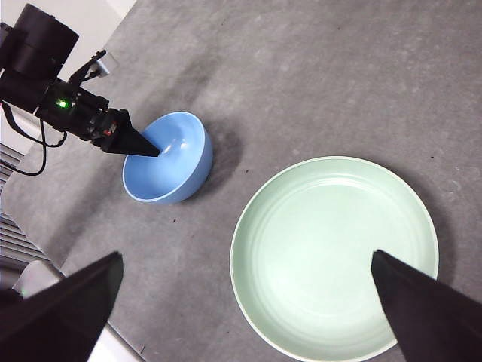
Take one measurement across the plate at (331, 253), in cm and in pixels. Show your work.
Physical span ≈ 19.6 cm
Edges: (275, 348), (385, 169)
Apparent span = sqrt((385 - 275)^2 + (348 - 169)^2) = 210 px
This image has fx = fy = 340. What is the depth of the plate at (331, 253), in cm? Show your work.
Distance = focal length * physical span / apparent span = 340 * 19.6 / 210 = 31.7 cm
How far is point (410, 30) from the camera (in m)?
0.418
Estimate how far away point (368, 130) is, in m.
0.386
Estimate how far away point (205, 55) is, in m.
0.593
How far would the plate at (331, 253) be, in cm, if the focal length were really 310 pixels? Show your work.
Distance = focal length * physical span / apparent span = 310 * 19.6 / 210 = 28.9 cm
